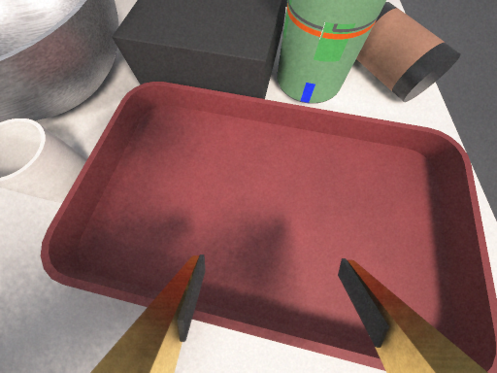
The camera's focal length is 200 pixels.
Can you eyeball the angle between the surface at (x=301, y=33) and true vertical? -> 0°
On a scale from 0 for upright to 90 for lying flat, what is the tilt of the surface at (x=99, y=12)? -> 4°
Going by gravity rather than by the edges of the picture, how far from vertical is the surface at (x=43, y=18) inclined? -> 47°
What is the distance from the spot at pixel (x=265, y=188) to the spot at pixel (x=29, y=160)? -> 185 mm
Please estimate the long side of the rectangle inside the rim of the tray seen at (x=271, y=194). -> 263 mm
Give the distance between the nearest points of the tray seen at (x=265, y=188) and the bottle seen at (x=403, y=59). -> 42 mm
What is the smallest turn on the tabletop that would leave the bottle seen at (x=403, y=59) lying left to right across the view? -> 59°
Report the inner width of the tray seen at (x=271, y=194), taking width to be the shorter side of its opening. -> 153 mm
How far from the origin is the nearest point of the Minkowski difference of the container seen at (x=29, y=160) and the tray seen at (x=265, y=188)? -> 10 mm
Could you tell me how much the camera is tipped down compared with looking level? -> 69°
